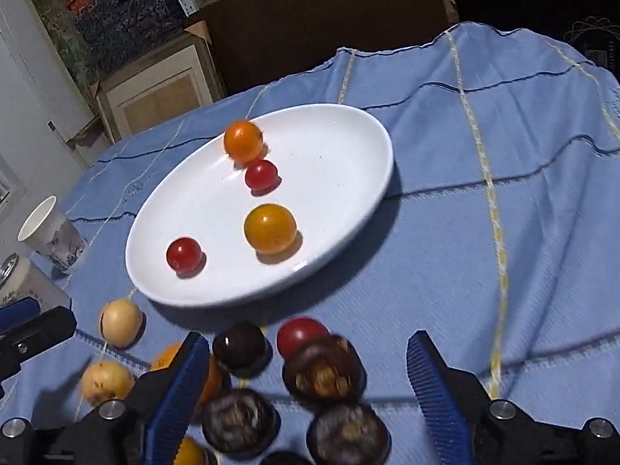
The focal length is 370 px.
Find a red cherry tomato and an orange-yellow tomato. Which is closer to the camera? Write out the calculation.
Red cherry tomato: pixel (299, 331), depth: about 20.0 cm
Orange-yellow tomato: pixel (269, 224), depth: about 24.7 cm
Comparison: 20.0 < 24.7
Closer: red cherry tomato
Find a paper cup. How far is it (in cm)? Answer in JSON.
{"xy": [45, 232], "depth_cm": 34.9}
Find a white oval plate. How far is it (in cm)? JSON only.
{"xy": [331, 154], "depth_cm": 34.1}
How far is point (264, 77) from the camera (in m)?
1.241
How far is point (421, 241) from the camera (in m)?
0.247
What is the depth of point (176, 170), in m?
0.388
